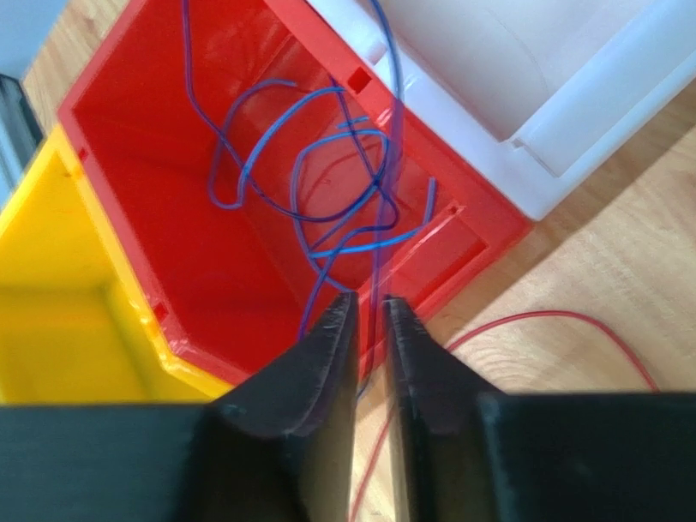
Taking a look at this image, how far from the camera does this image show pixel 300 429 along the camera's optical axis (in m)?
0.061

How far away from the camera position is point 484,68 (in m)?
0.224

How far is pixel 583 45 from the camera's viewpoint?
203 millimetres

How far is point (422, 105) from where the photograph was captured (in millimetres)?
161

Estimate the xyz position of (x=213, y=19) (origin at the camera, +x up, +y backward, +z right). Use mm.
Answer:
(111, -253, -61)

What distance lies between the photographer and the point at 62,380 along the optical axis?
305 millimetres

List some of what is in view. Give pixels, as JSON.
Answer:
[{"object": "blue cable", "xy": [323, 168]}]

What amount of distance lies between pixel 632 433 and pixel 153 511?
2.8 centimetres

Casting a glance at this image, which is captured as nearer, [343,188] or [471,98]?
[471,98]

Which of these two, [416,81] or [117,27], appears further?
[117,27]

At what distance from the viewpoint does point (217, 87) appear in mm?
284

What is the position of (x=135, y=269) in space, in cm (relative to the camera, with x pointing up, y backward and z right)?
(-0.3, -22.1, -8.3)

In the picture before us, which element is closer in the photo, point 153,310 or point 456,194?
point 456,194

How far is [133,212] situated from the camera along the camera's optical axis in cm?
23.2

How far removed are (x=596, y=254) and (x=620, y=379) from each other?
46mm

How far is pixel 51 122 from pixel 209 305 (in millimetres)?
287

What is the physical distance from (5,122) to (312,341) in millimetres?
475

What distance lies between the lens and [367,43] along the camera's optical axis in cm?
16.7
